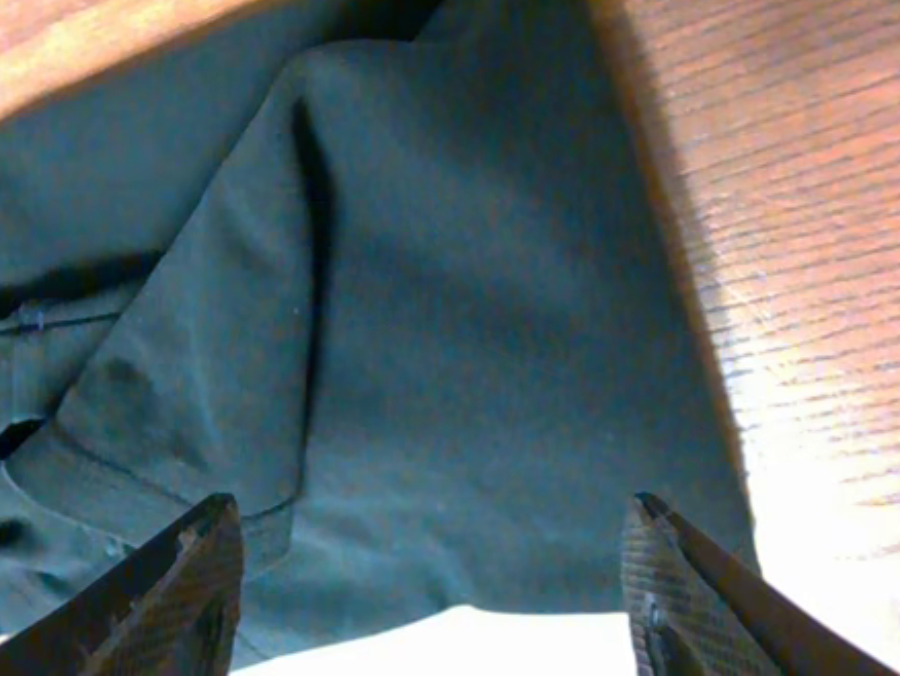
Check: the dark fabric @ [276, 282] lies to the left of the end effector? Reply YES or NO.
YES.
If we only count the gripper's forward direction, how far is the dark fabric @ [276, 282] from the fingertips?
Around 97 millimetres.
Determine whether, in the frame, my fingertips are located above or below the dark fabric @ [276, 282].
Below.
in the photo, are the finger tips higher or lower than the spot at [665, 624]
Higher.
